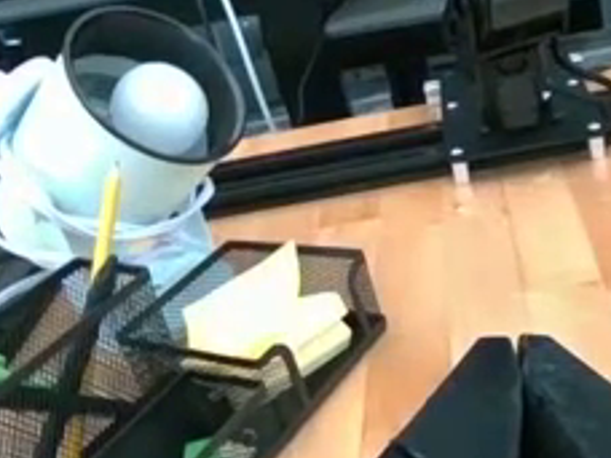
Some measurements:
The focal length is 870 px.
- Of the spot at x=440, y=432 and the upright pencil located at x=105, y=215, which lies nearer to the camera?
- Weighing the spot at x=440, y=432 against the upright pencil located at x=105, y=215 for camera distance, the nearer is the spot at x=440, y=432.
